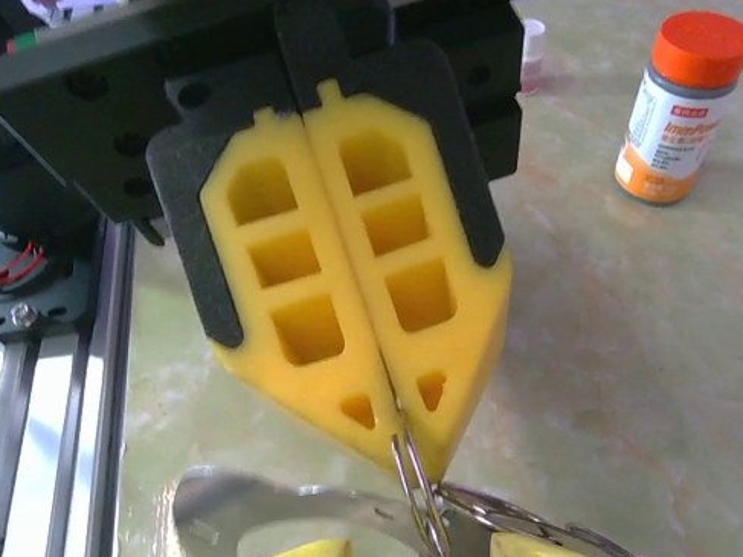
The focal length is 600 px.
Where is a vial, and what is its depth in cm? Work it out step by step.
Position in the image: (704, 48)
Endpoints: (640, 88), (719, 122)
Apparent span = sqrt((719 - 640)^2 + (122 - 88)^2) = 86 px
Actual span: about 5.1 cm
Depth = focal length * actual span / apparent span = 600 * 5.1 / 86 = 35.6 cm
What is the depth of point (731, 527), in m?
0.279
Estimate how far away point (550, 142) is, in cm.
45.0
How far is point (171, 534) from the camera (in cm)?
28.2
